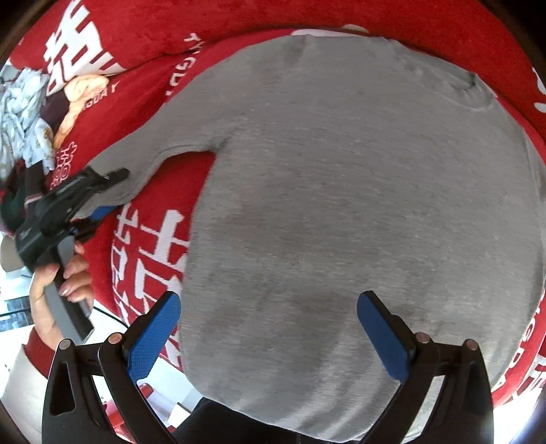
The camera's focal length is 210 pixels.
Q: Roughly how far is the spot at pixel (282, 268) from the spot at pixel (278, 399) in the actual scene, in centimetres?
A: ~13.1 cm
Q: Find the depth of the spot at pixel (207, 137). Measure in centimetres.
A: ~17.4 cm
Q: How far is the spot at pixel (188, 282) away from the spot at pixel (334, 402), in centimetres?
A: ~17.5 cm
